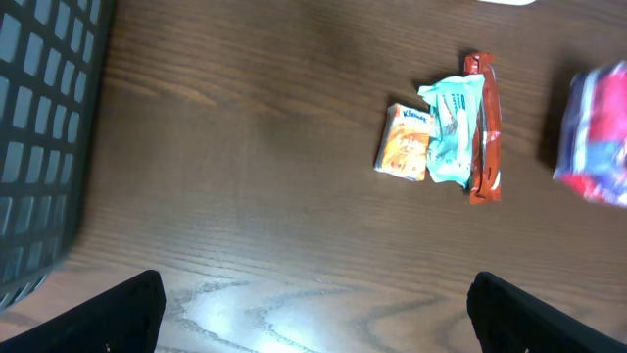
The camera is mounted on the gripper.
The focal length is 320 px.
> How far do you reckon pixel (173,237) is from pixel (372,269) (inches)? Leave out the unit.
8.5
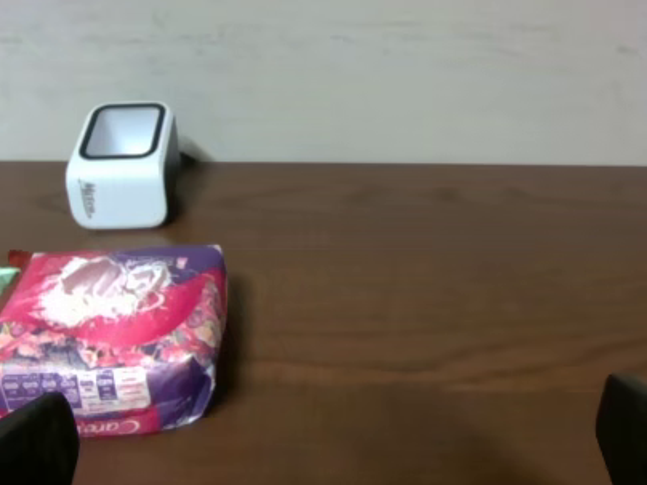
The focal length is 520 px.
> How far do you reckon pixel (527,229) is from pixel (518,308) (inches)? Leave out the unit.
4.8
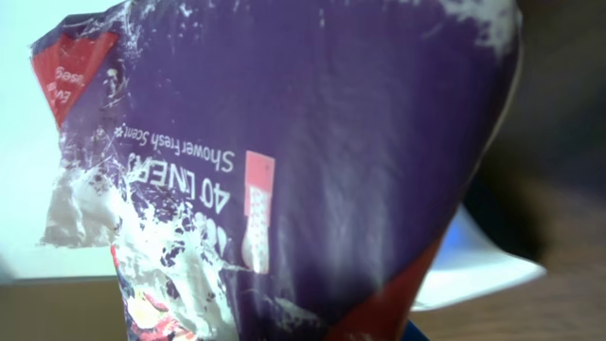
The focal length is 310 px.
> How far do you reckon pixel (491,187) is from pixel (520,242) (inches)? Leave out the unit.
1.3
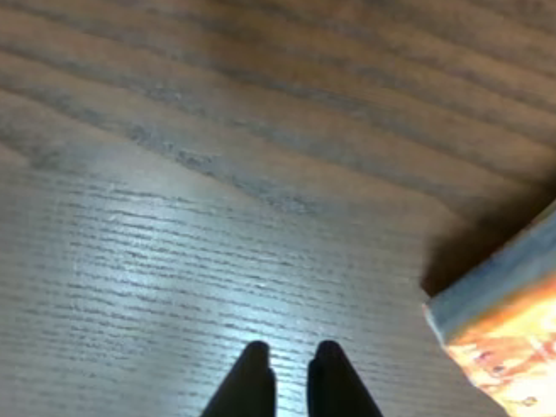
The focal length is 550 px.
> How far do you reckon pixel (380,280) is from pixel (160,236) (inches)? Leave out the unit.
3.0
